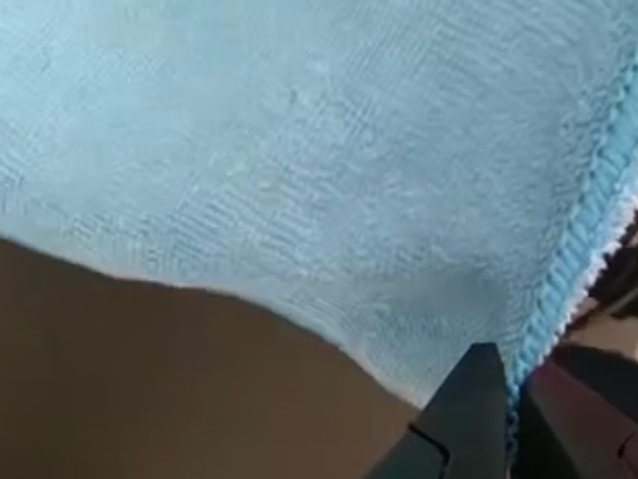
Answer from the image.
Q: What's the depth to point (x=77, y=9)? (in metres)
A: About 0.167 metres from the camera.
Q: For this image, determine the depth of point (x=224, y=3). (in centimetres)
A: 16.4 centimetres, roughly.
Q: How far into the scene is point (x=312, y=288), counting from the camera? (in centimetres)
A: About 15.6 centimetres.
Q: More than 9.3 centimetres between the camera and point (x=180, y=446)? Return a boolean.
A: True
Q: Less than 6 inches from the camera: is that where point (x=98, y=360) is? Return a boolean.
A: False
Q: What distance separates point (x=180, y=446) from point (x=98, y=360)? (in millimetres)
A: The distance is about 41 millimetres.
